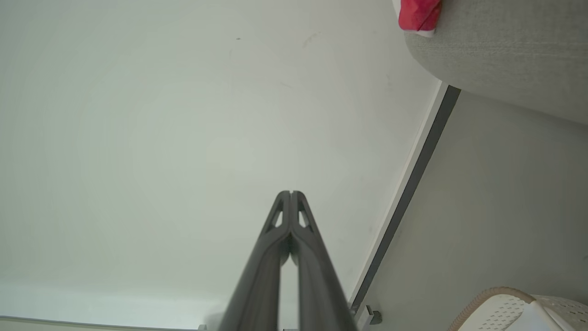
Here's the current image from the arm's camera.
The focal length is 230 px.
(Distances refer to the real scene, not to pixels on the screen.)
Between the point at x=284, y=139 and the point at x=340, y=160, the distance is 18.2cm.
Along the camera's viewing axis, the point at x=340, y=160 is 68.0cm out.
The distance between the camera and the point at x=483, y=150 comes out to 51.8cm.
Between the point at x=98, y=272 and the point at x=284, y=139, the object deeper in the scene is the point at x=98, y=272.
